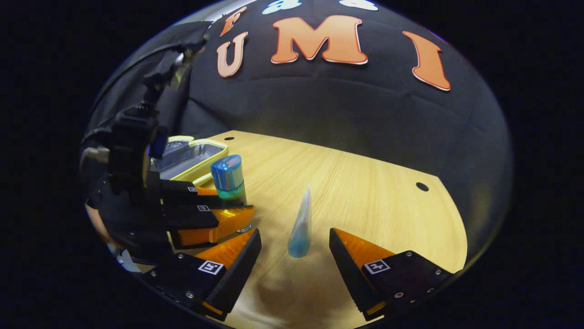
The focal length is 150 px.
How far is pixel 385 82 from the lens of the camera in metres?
0.320

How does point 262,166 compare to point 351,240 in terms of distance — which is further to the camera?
point 262,166

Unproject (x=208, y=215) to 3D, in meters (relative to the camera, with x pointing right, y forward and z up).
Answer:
(-0.090, 0.129, -0.056)

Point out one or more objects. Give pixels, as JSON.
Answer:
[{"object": "blue tube", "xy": [301, 226]}]

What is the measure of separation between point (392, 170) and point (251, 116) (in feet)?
2.192

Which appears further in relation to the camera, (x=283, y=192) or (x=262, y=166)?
(x=262, y=166)

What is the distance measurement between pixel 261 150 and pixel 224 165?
383 mm

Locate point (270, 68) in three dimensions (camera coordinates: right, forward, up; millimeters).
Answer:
(-95, 461, 464)

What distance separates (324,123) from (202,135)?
2.422 ft

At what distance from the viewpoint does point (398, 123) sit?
0.382 m

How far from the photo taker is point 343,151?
54.9cm

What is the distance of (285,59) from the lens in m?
0.411

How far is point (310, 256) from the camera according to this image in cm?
18.4

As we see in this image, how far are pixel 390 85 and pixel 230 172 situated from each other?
1.690 feet

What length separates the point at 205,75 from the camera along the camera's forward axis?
60.1cm

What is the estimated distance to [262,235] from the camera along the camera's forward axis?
217 mm

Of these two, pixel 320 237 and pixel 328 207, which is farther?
pixel 328 207

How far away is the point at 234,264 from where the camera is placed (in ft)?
0.256
